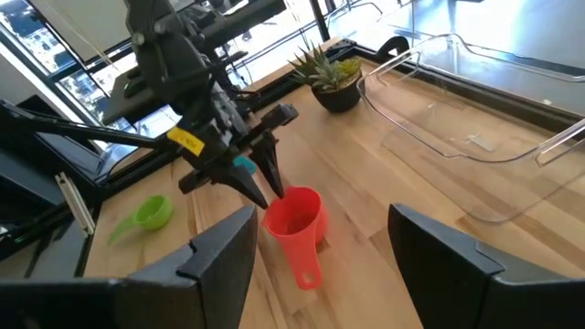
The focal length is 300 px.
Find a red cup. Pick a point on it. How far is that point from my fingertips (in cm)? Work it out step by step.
Where the fingertips would meet: at (326, 215), depth ≈ 10.9 cm
Red cup: at (294, 219), depth ≈ 41.1 cm
Ahead = object depth − fingertip depth = 41.1 − 10.9 = 30.2 cm
Right of the fingertips ≈ -1.5 cm
Down from the fingertips ≈ 5.7 cm
Distance = √(ahead² + right² + down²) = √(30.2² + (-1.5)² + 5.7²) = 30.8 cm
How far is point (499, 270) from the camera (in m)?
0.06
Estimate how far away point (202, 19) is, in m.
1.04
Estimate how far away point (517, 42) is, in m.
2.02
